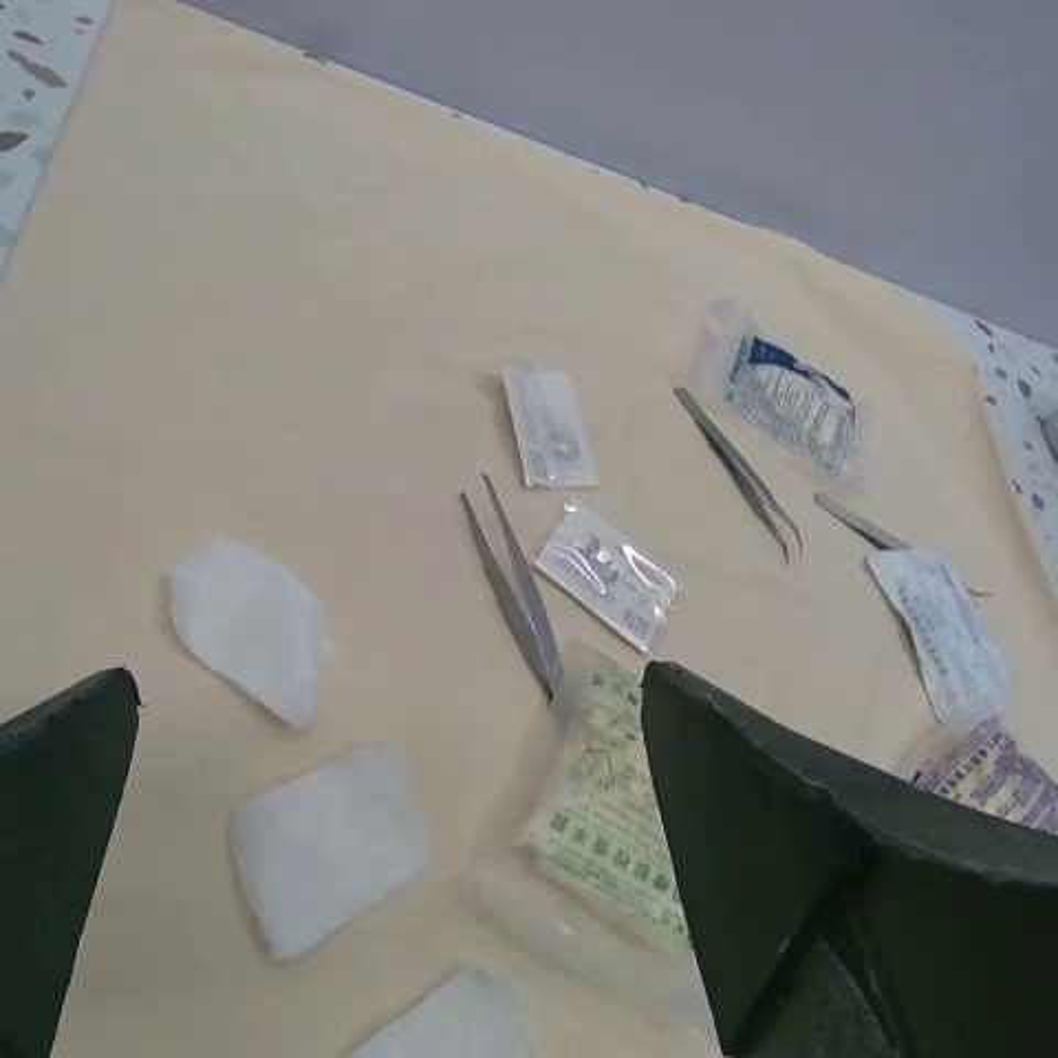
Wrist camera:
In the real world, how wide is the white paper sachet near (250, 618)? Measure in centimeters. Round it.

Measured across, the white paper sachet near (250, 618) comes to 6cm.

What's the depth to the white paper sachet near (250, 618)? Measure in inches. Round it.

The white paper sachet near (250, 618) appears at a camera distance of 12in.

